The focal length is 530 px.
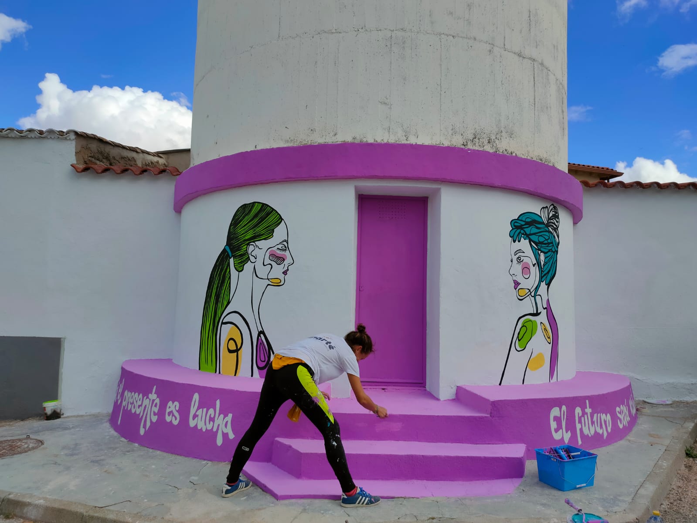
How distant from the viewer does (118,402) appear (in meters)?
7.00

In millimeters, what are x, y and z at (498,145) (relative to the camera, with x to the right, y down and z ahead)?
(1856, -1434, 6566)

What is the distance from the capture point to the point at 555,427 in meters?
5.58

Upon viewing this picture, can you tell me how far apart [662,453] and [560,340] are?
169 centimetres

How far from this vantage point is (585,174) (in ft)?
53.7

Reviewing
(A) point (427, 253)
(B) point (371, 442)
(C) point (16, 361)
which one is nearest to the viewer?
(B) point (371, 442)

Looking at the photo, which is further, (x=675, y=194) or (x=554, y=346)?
(x=675, y=194)

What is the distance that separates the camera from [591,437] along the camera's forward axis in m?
5.88

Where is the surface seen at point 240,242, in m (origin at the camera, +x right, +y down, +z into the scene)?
(-1.33, -0.24, 6.59)

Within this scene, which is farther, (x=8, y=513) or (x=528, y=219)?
(x=528, y=219)

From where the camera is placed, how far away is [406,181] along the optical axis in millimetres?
6219

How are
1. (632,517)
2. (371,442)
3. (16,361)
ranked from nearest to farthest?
(632,517) < (371,442) < (16,361)

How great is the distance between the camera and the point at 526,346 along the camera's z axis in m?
6.45

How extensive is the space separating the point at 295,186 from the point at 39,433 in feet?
14.9

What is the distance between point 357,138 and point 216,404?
3398 mm

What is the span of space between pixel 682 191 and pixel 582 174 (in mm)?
8138

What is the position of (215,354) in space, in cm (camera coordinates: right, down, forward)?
(-166, 117, 667)

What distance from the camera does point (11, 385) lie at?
781 centimetres

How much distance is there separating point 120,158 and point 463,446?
8204mm

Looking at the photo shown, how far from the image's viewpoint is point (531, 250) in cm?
663

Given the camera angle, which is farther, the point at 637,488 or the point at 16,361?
the point at 16,361

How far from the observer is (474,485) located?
15.9 feet

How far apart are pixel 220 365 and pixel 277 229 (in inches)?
72.6
